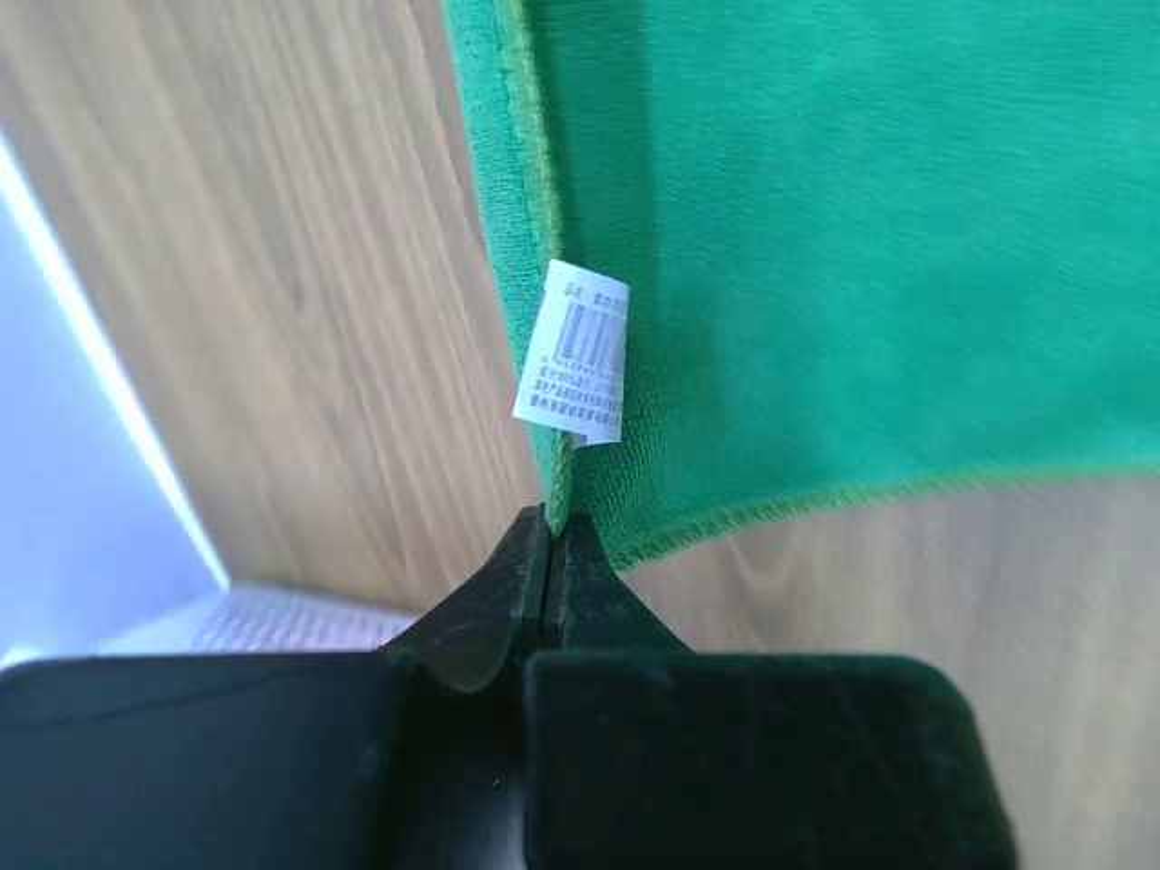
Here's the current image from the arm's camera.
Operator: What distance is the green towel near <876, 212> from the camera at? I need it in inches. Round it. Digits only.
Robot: 6
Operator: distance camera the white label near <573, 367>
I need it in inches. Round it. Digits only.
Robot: 6
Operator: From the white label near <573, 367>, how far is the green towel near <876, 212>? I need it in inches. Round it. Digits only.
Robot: 3
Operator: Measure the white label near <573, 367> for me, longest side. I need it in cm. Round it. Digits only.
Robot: 3
